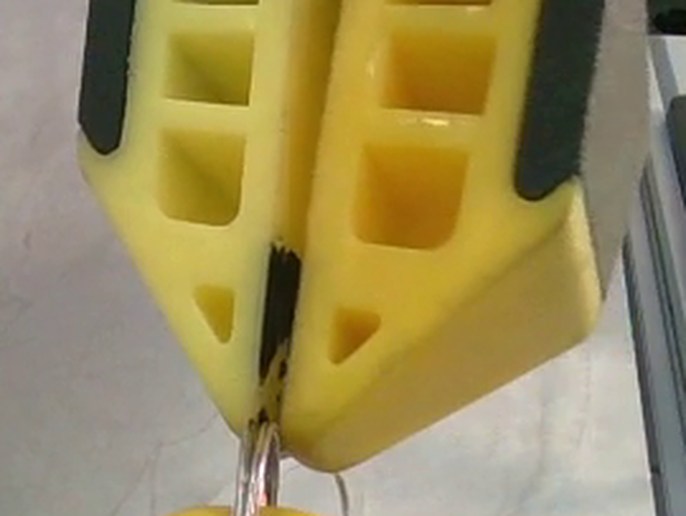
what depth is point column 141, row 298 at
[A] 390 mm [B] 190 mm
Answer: A
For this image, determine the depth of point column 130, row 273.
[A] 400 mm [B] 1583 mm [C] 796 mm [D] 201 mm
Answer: A
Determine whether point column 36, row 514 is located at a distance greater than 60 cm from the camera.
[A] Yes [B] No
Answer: B
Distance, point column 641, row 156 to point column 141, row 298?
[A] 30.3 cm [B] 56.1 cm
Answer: A
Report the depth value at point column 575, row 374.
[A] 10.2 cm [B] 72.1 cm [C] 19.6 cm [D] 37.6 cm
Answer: D
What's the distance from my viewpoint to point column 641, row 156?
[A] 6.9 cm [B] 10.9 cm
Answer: B
